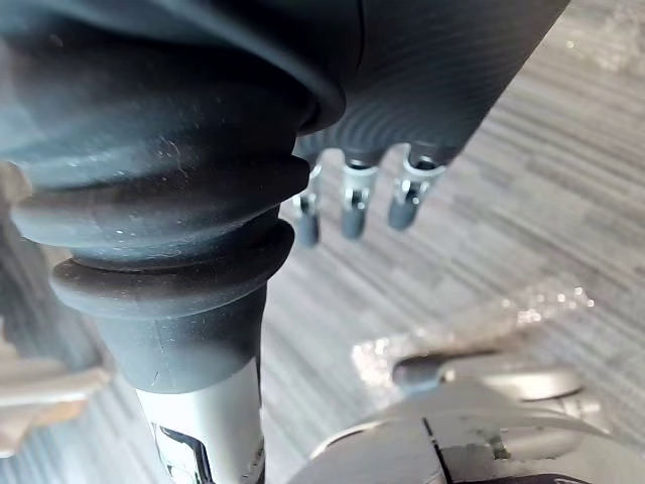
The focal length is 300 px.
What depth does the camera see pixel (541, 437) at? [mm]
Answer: About 116 mm
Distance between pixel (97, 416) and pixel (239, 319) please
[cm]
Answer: About 114.2 cm
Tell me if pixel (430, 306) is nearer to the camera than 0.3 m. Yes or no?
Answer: No
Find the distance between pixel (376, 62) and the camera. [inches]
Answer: About 2.5 in
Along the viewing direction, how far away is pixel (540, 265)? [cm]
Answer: About 51.2 cm
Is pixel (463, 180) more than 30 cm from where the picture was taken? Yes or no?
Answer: Yes
